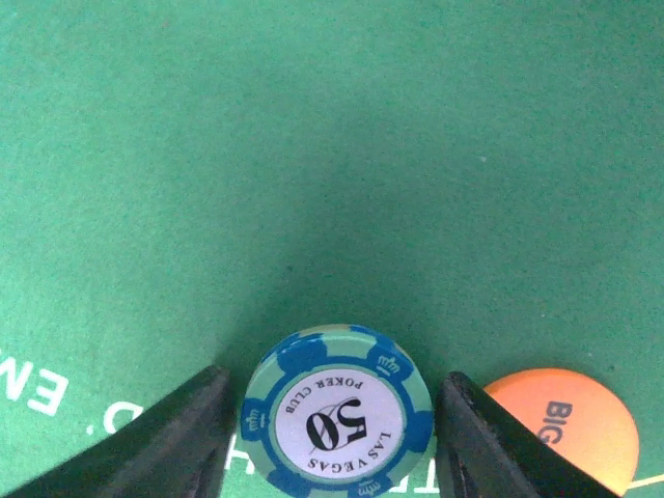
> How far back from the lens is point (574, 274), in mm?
92 mm, roughly.
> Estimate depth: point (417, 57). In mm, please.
I'd say 81 mm.
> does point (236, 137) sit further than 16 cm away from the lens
No.
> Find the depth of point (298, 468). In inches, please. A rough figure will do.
Point (298, 468) sits about 3 in away.
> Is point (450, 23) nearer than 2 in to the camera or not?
No.
